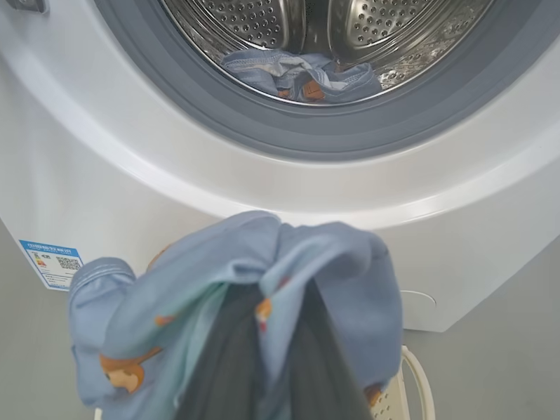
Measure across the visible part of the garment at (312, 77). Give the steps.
Physical span ≈ 14.7 cm
Edges: (224, 69), (379, 84)
Span in the image = √((379 − 224)² + (84 − 69)²) = 156 px
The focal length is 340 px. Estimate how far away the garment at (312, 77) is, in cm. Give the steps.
Distance from the camera = focal length × physical span / span in the image = 340 × 14.7 / 156 = 32.0 cm
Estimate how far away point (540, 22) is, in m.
0.214
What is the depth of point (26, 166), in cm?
28.8
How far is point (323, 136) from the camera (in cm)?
28.7
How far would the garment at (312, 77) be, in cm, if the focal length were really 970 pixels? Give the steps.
Distance from the camera = focal length × physical span / span in the image = 970 × 14.7 / 156 = 91.4 cm
